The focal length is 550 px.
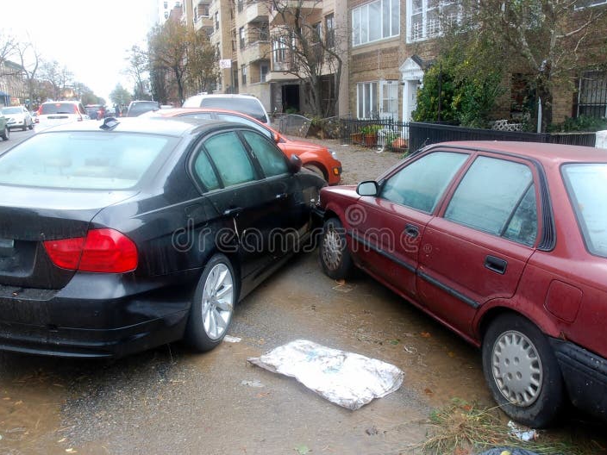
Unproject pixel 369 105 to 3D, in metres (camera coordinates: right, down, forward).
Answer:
(2.99, -5.54, 25.03)

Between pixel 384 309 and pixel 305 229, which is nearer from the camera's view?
pixel 384 309

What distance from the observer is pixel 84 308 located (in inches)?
121

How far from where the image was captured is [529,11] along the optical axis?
996cm

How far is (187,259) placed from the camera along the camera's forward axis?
3.60m

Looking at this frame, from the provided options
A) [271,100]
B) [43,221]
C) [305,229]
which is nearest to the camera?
[43,221]

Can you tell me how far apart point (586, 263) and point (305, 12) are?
28259mm

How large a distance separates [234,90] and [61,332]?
49017mm

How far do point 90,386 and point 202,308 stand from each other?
842 millimetres

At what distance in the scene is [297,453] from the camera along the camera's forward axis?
9.46ft

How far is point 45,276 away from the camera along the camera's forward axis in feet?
10.3

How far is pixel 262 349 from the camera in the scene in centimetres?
405

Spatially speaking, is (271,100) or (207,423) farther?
(271,100)

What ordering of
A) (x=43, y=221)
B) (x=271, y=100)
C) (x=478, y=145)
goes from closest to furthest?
(x=43, y=221) → (x=478, y=145) → (x=271, y=100)

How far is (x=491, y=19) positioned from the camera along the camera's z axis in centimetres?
1015

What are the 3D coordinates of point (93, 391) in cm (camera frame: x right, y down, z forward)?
(-131, 103, 344)

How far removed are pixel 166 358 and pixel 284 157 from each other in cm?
256

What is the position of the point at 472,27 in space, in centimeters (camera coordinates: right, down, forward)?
(333, -397, 1091)

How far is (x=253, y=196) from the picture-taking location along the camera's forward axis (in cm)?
471

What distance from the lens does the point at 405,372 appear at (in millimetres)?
3744

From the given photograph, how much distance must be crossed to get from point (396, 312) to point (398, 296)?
16 cm

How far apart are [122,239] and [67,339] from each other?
65 centimetres
